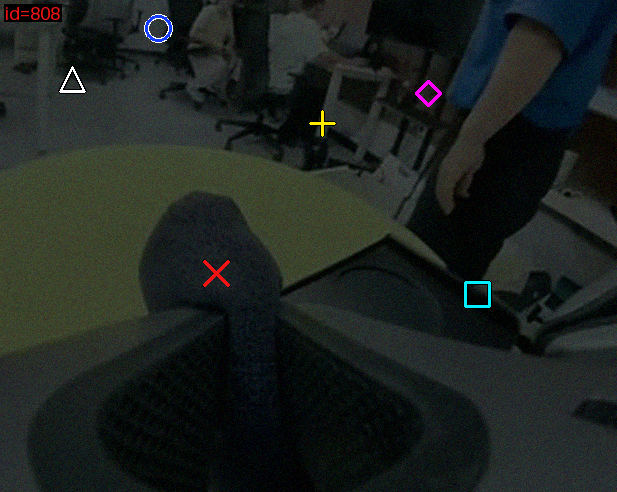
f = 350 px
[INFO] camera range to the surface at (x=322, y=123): 8ft
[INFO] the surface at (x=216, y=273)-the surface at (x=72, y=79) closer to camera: the surface at (x=216, y=273)
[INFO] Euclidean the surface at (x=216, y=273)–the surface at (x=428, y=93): 9ft
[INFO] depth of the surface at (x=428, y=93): 8ft
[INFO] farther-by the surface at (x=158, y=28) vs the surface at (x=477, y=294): 13ft
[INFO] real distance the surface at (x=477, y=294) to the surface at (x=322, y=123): 8ft
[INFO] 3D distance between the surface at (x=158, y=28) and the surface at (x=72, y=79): 7ft
